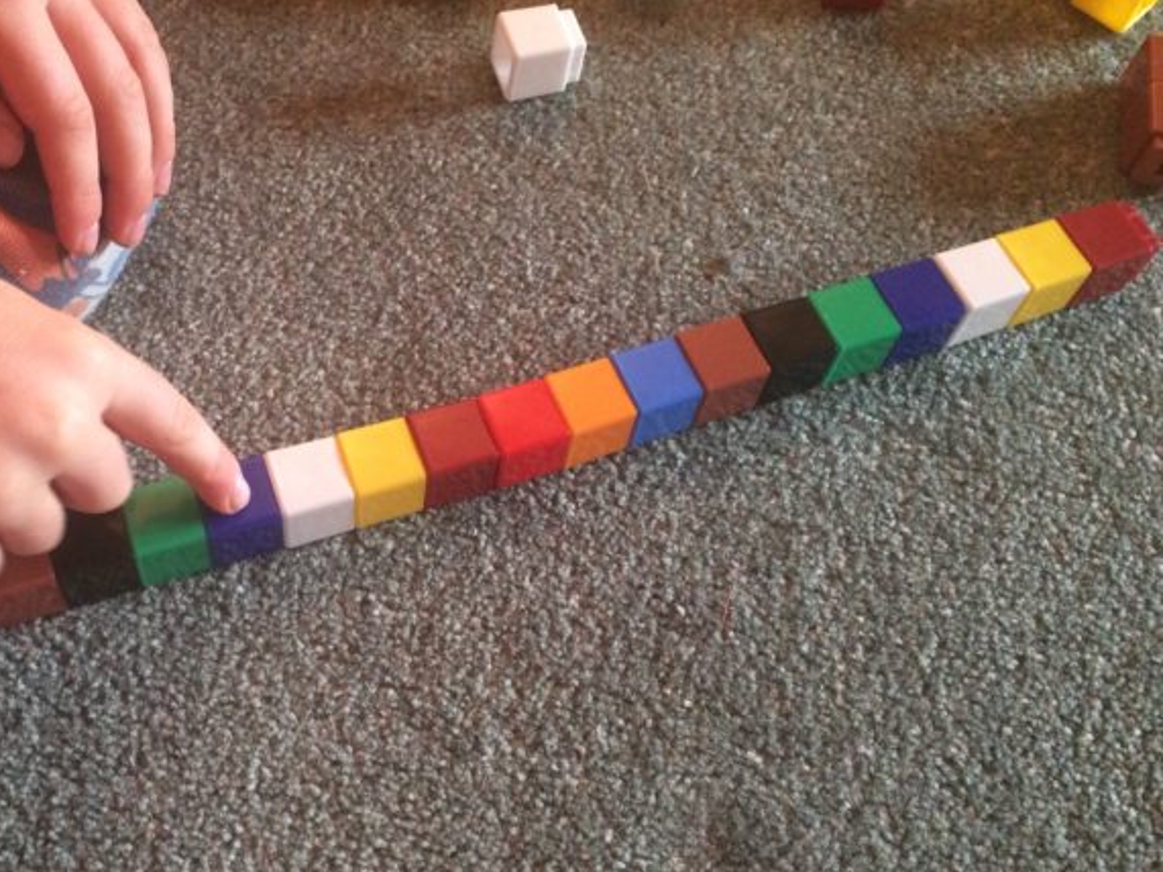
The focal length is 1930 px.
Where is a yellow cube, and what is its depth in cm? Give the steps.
Pixel: (383, 471)
Endpoints: (371, 424), (394, 516)
Size in pixels = √((394 − 371)² + (516 − 424)²) = 95 px
Physical size ≈ 2.4 cm
Depth = focal length × physical size / size in pixels = 1930 × 2.4 / 95 = 48.8 cm
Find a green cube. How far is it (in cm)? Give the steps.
Pixel: (168, 532)
Endpoints: (157, 483), (176, 579)
Size in pixels = √((176 − 157)² + (579 − 483)²) = 98 px
Physical size ≈ 2.4 cm
Depth = focal length × physical size / size in pixels = 1930 × 2.4 / 98 = 47.3 cm
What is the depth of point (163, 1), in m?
0.59
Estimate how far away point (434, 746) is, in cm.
47.1
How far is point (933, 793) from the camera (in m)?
0.47
